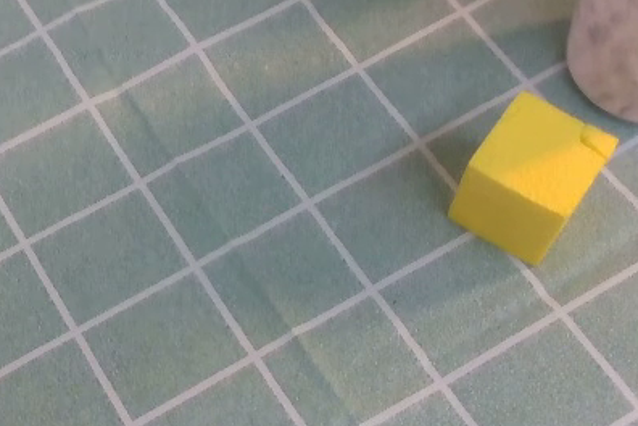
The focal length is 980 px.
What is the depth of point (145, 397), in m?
0.325
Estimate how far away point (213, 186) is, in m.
0.358
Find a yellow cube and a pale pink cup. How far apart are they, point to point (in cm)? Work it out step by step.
Yellow cube: at (530, 173), depth: about 31.3 cm
Pale pink cup: at (633, 39), depth: about 31.6 cm
Offset in the image plane: about 5.5 cm
Depth offset = 31.6 - 31.3 = 0.3 cm
Distance = sqrt(offset in the image plane^2 + depth offset^2) = sqrt(5.5^2 + 0.3^2) = 5.5 cm
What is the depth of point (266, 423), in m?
0.319
